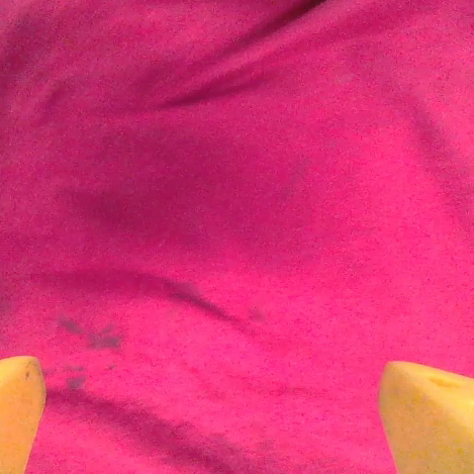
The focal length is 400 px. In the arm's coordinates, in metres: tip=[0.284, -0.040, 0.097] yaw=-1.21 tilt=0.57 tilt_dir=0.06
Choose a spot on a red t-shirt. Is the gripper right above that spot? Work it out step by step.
Red t-shirt: at (220, 201)
Spot straight below the gripper: (175, 328)
Offset right in the image ~ 0.020 m
Offset up in the image ~ 0.058 m
Image right, in the arm's axes = (cos(yaw), sin(yaw)) = (cos(-1.21), sin(-1.21)) = (0.353, -0.936)
Image up, in the arm's axes = (-sin(yaw), cos(yaw)) = (0.936, 0.353)
Move = offset right * image right + offset up * image up = 0.020 * (0.353, -0.936) + 0.058 * (0.936, 0.353) = (0.061, 0.002) m
Goal = tip + move = (0.284, -0.040) + (0.061, 0.002) = (0.345, -0.038) m
Distance to move = sqrt(0.061**2 + 0.002**2) = 0.061 m
Lined up (within 0.02 m)? 0.061 >= 0.02, so no
